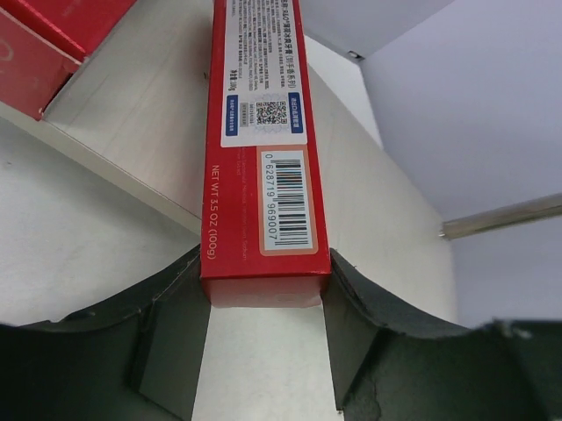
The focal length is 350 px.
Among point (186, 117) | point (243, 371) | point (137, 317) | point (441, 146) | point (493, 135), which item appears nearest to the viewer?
point (137, 317)

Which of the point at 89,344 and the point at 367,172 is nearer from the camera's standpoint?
the point at 89,344

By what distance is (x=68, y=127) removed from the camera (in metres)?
0.145

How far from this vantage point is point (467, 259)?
52.4cm

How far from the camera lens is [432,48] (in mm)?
552

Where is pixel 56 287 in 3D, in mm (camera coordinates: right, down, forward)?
(-118, 38, 180)

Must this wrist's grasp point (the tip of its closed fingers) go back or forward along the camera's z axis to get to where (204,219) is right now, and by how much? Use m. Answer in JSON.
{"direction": "back", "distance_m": 0.021}

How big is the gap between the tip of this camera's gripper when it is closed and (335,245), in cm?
11.8

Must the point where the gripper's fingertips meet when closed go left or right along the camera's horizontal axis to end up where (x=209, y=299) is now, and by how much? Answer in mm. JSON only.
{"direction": "left", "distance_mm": 22}

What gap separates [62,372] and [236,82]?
0.137 meters

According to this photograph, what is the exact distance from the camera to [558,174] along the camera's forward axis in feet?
1.469

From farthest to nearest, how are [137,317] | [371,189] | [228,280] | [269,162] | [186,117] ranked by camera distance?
[371,189]
[186,117]
[269,162]
[228,280]
[137,317]

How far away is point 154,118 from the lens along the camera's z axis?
17.6 centimetres

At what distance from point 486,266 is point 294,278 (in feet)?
1.616

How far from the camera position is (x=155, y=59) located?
0.617 ft

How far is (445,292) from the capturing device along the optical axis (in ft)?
1.246

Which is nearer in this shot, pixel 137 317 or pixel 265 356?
pixel 137 317

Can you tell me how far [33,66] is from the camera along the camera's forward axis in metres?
0.112

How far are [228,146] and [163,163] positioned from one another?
47 millimetres

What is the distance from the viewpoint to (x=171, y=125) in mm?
183

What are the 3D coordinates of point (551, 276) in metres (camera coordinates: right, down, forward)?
(0.364, 0.083, 0.456)

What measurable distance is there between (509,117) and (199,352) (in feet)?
1.772

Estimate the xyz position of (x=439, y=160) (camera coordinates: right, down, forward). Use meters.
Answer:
(0.256, -0.086, 0.549)

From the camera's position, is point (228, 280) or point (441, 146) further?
point (441, 146)

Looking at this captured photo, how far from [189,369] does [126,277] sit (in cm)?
11.9

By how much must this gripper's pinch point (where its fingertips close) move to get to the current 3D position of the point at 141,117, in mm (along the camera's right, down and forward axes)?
(-63, -65, 22)

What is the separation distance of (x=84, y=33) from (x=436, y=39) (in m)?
0.583
